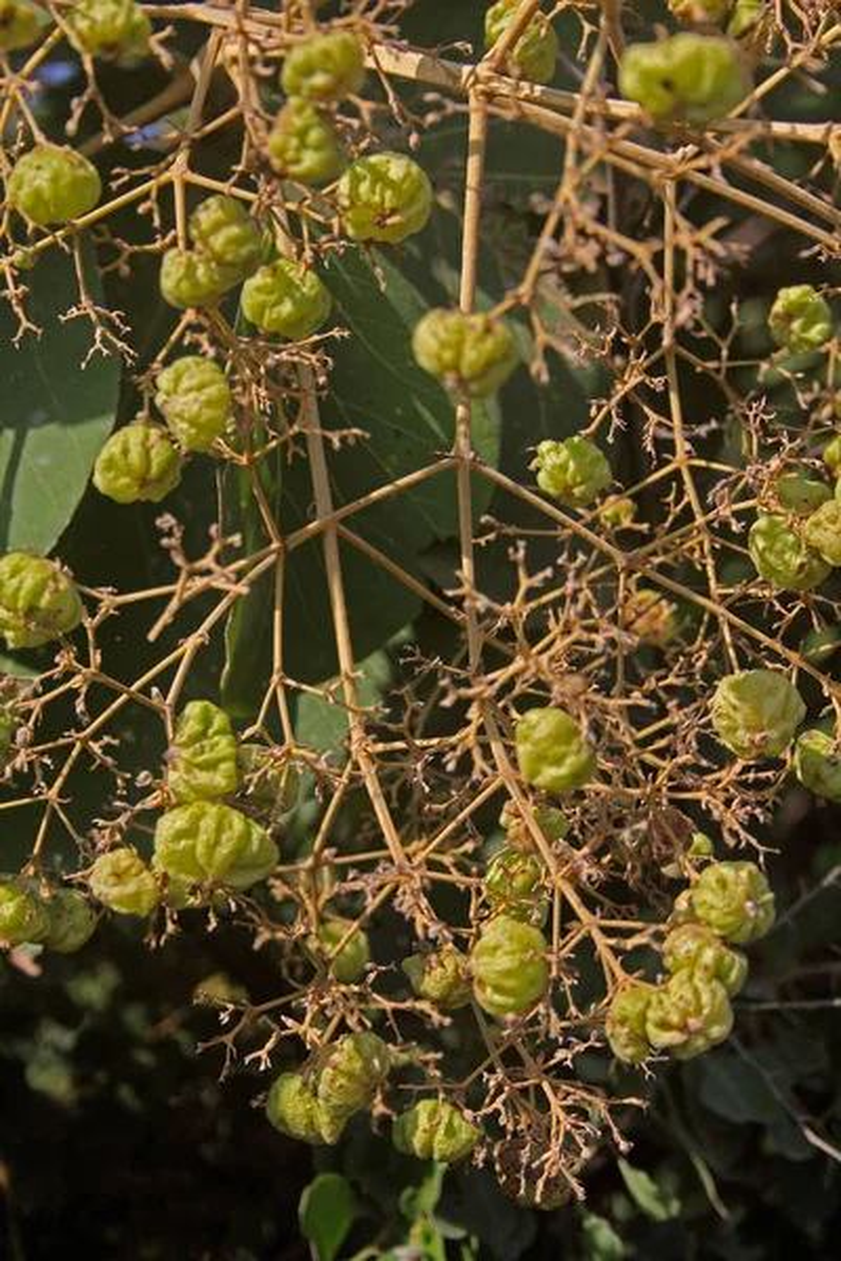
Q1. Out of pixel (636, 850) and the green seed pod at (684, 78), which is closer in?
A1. the green seed pod at (684, 78)

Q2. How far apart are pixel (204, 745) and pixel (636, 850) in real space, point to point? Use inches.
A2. 2.0 inches

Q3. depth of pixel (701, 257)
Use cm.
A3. 23.4 centimetres

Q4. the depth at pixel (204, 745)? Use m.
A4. 0.249 metres

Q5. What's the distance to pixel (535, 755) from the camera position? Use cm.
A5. 23.6 centimetres

